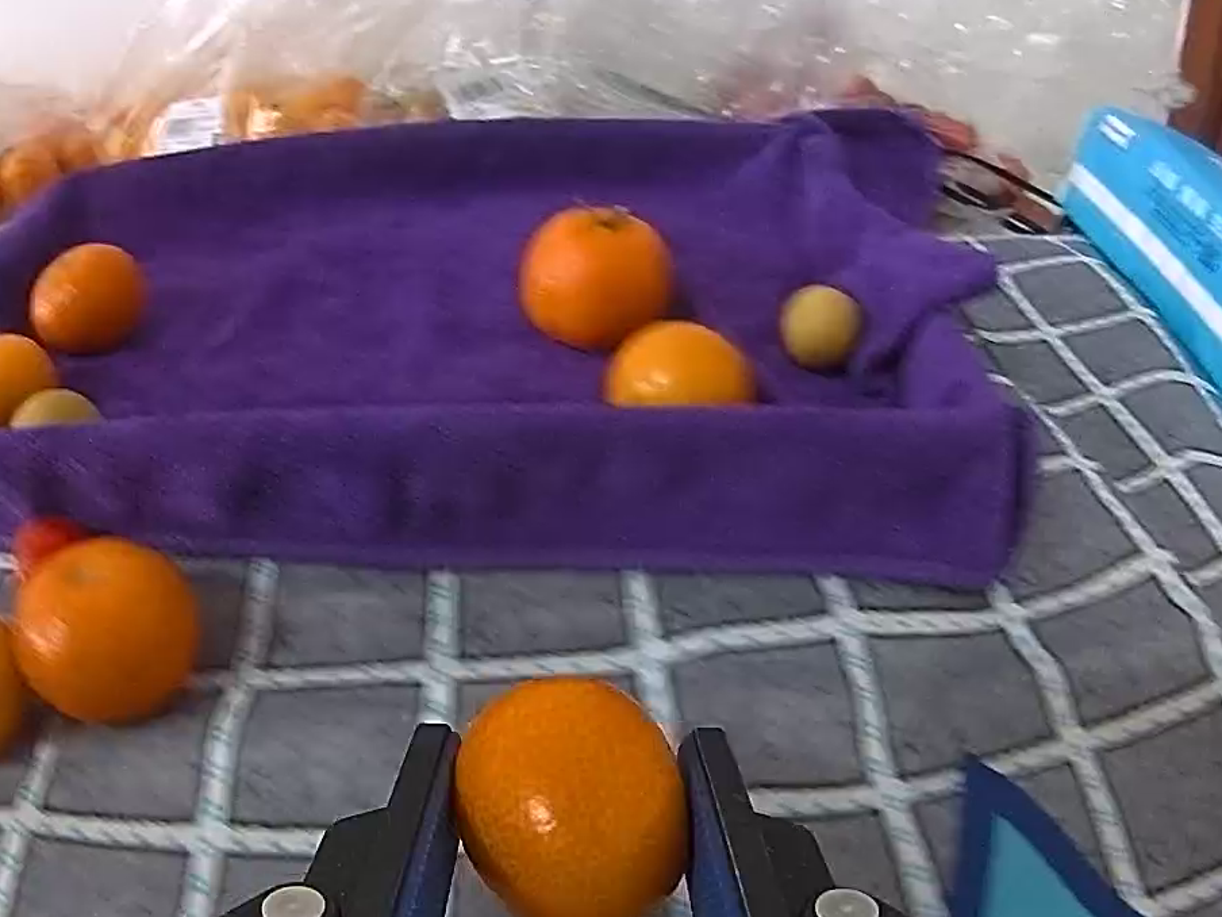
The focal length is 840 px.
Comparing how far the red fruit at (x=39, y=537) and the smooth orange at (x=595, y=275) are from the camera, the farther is the smooth orange.
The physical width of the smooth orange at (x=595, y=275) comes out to 4.3 centimeters.
